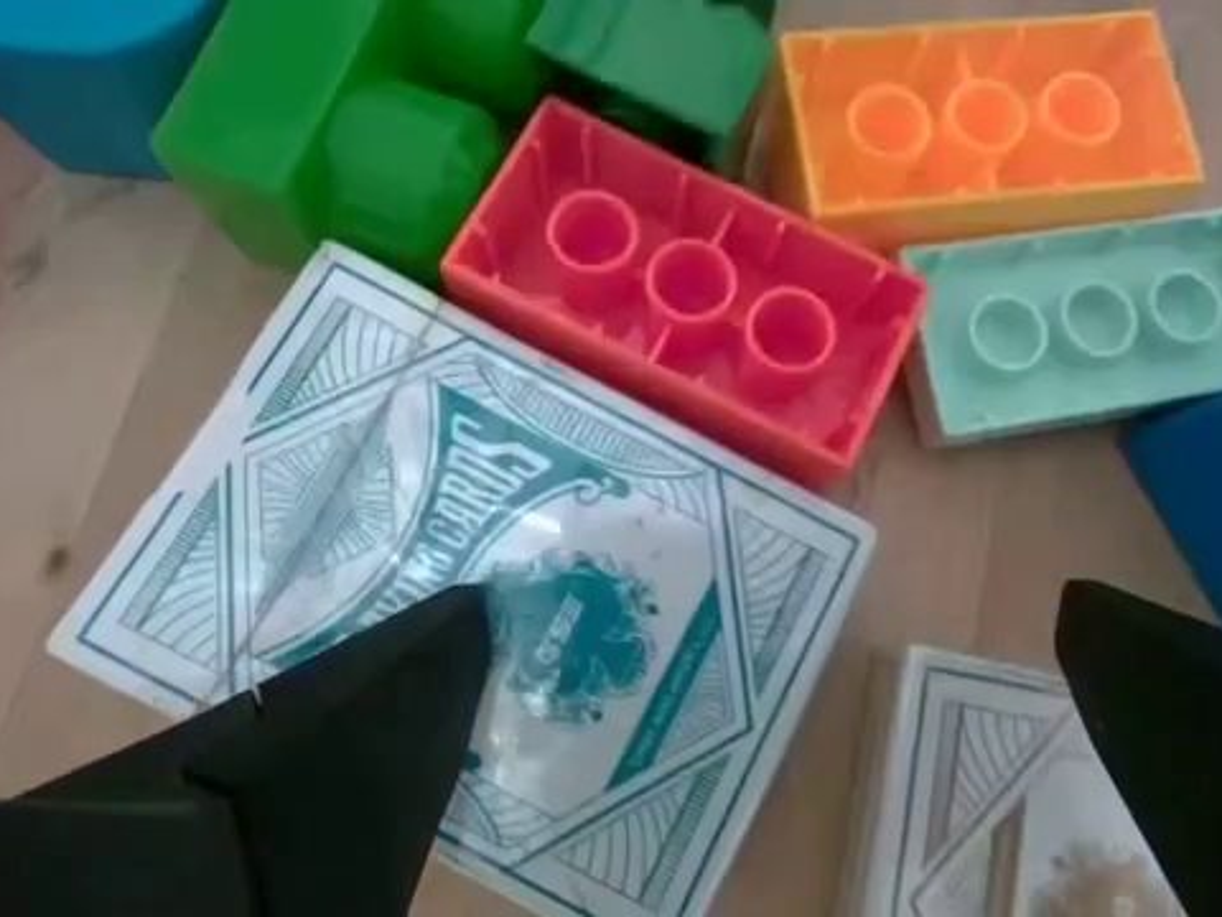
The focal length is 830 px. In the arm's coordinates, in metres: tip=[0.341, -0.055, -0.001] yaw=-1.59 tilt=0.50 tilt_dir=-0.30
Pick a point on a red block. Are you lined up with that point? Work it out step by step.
Red block: at (683, 284)
Where the gripper would land: (747, 607)
Offset right in the picture ≈ -0.011 m
Offset up in the picture ≈ 0.043 m
Picture right, in the arm's axes = (cos(yaw), sin(yaw)) = (cos(-1.59), sin(-1.59)) = (-0.019, -1.000)
Picture up, in the arm's axes = (-sin(yaw), cos(yaw)) = (1.000, -0.019)
Move = offset right × picture right + offset up × picture up = -0.011 × (-0.019, -1.000) + 0.043 × (1.000, -0.019) = (0.043, 0.010) m
Goal = tip + move = (0.341, -0.055) + (0.043, 0.010) = (0.384, -0.045) m
Distance to move = √(0.043² + 0.010²) = 0.044 m
Lined up (within 0.02 m)? 0.044 ≥ 0.02, so no
